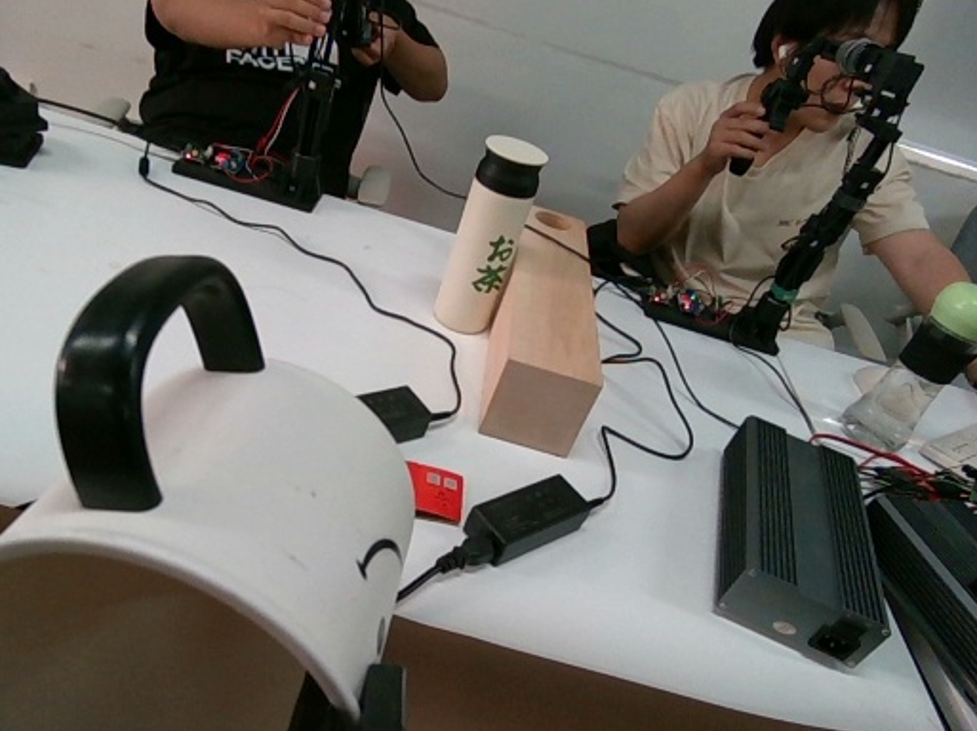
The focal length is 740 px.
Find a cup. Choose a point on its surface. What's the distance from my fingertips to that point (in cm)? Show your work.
Where the fingertips would meet: at (355, 709), depth: about 16.4 cm
Cup: at (212, 560), depth: about 12.5 cm
Ahead = object depth - fingertip depth = 12.5 - 16.4 = -3.9 cm
Right of the fingertips: about -2.2 cm
Down from the fingertips: about -4.0 cm
Total distance = sqrt(ahead^2 + right^2 + down^2) = sqrt((-3.9)^2 + (-2.2)^2 + (-4.0)^2) = 6.0 cm
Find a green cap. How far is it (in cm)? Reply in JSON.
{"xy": [970, 309], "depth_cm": 80.0}
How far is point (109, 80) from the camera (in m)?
1.834
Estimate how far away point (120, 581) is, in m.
0.188
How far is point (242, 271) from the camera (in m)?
0.843
